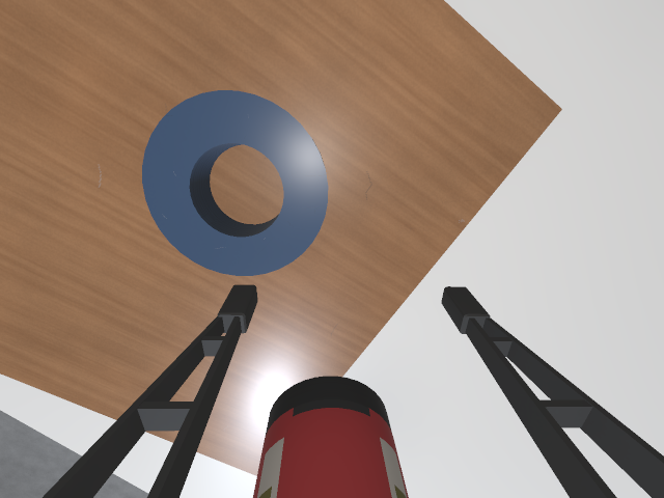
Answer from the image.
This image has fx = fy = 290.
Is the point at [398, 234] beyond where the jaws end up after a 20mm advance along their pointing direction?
yes
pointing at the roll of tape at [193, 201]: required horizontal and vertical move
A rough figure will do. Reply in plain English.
Move 55mm left and 30mm up.
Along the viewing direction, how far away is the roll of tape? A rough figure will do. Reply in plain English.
About 101mm.
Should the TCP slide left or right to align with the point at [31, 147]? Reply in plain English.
Easy: left.
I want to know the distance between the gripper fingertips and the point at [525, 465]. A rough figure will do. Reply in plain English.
I estimate 179mm.
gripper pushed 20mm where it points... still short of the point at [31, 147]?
yes
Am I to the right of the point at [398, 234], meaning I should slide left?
no
